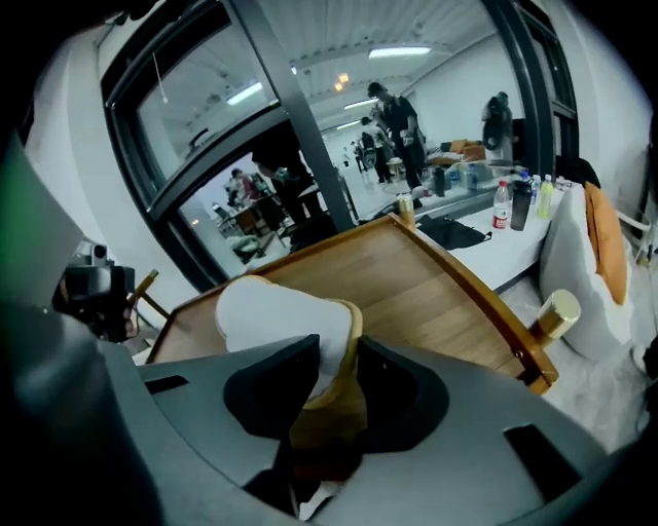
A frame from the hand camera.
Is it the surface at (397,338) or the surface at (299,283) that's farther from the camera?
the surface at (299,283)
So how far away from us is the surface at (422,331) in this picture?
0.116 m
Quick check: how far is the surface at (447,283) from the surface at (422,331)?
0.059 m
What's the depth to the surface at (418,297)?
0.141 m
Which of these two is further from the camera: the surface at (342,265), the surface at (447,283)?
the surface at (342,265)
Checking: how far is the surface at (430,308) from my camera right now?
0.128 m
